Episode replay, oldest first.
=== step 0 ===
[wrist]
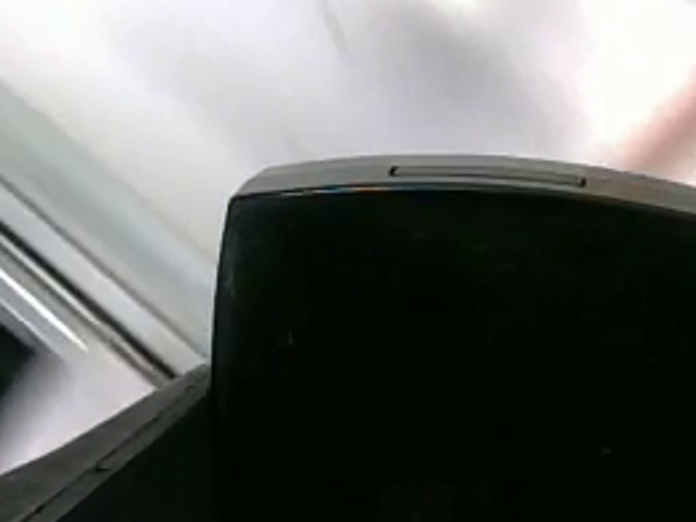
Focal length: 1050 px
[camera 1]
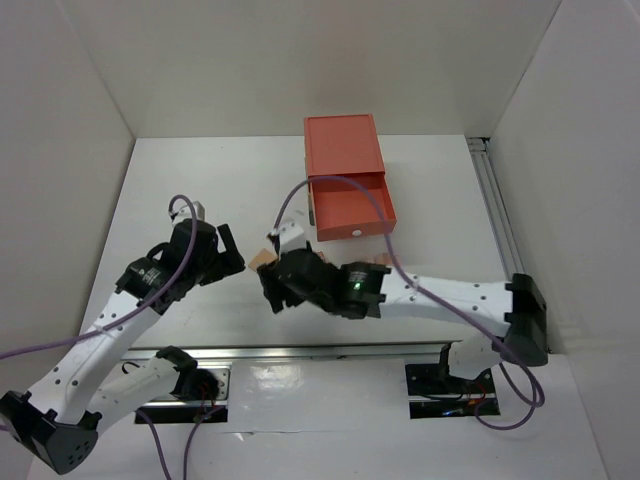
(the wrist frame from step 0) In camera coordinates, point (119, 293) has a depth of 14.8 inches.
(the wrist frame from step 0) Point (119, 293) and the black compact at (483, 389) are 10.7 inches apart.
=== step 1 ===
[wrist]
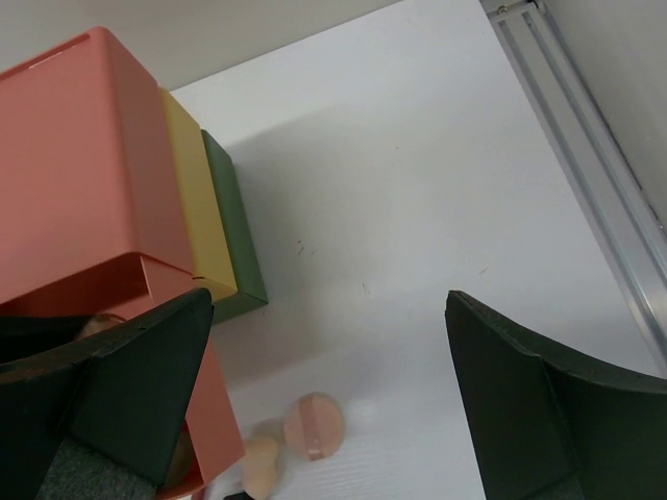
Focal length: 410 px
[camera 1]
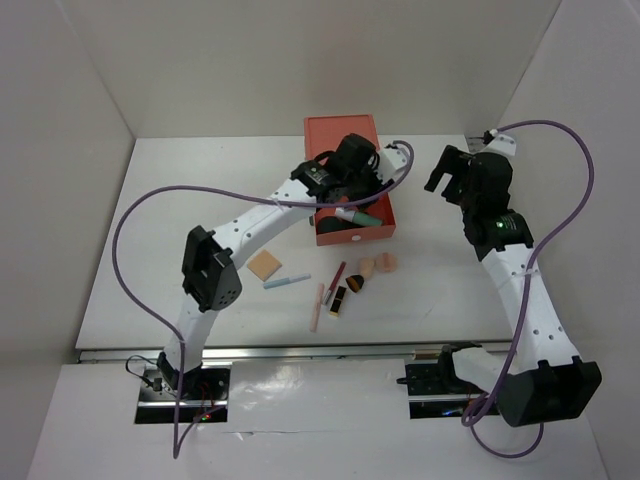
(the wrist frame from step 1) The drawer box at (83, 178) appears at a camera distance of 11.0 inches.
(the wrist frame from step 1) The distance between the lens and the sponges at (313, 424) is 15.7 inches.
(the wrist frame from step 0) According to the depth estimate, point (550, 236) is 4.6 inches from the camera.
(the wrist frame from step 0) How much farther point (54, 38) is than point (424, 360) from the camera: 10.2 inches.
